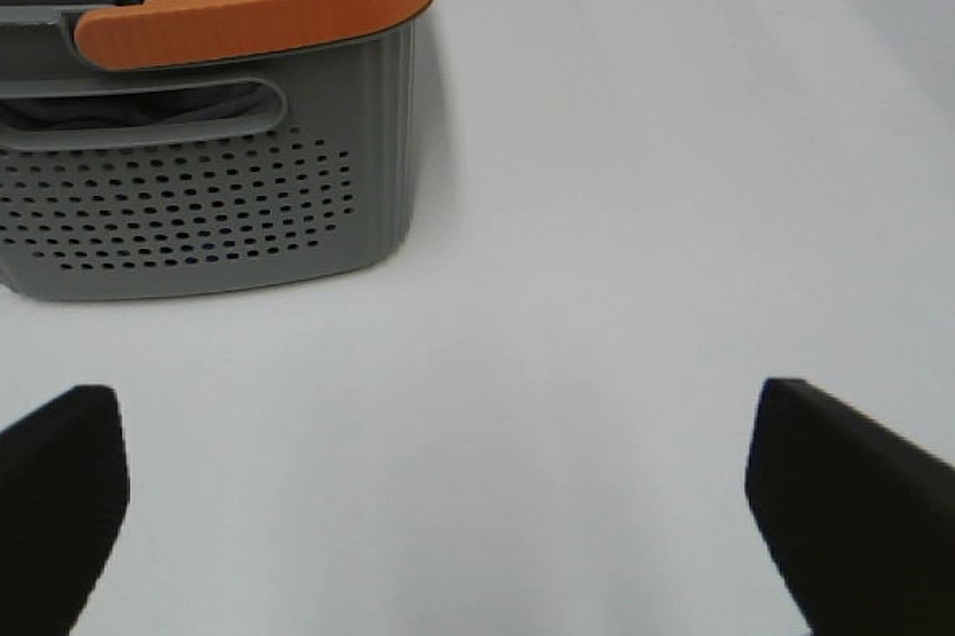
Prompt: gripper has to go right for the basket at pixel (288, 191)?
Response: no

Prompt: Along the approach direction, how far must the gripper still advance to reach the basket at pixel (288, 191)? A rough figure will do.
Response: Approximately 10 in.

